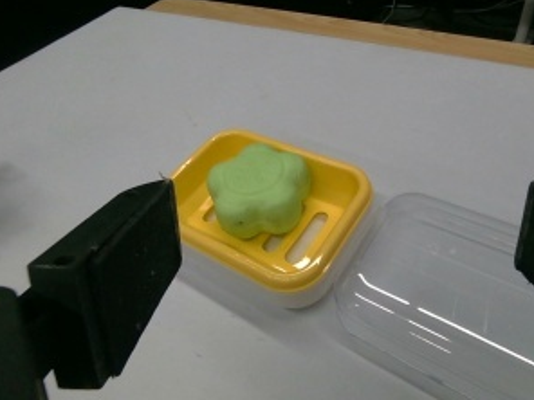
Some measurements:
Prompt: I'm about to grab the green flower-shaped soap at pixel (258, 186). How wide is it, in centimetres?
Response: Approximately 6 centimetres.

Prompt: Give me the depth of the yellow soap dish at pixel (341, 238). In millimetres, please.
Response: Approximately 216 millimetres.

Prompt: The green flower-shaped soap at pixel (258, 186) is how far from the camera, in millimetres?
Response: Approximately 233 millimetres.

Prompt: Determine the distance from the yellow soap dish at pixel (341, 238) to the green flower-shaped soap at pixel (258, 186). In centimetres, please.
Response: Approximately 6 centimetres.

